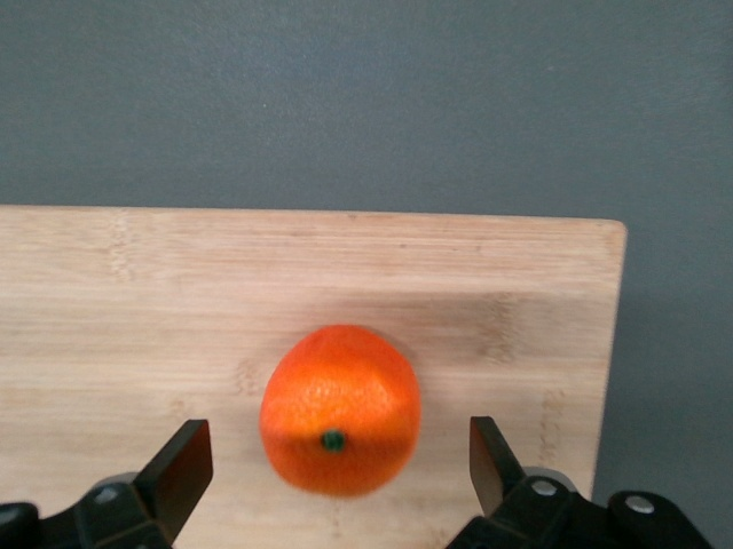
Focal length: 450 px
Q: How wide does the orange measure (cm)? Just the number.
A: 6.6
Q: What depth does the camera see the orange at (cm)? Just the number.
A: 17.0
